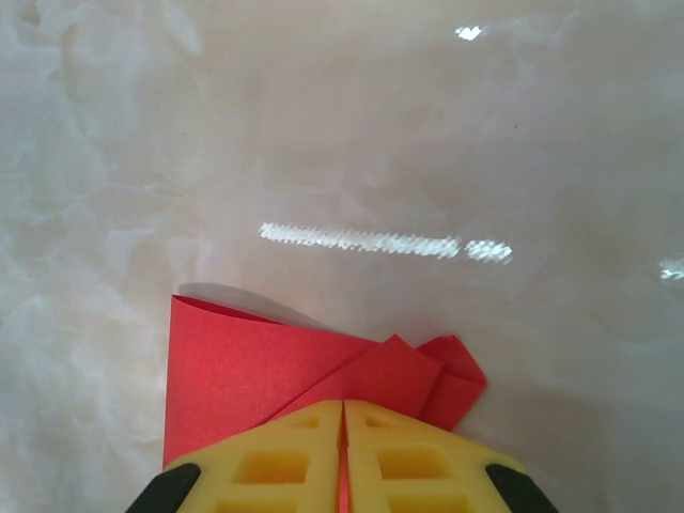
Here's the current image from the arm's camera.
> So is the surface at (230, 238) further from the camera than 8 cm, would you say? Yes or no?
yes
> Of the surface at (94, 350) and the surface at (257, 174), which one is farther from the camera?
the surface at (94, 350)
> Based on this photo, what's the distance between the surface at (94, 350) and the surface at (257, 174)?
8.6 cm
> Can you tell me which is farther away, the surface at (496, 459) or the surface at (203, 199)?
the surface at (203, 199)
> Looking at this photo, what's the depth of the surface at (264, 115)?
10.0 cm
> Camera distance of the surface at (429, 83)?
8.3 cm
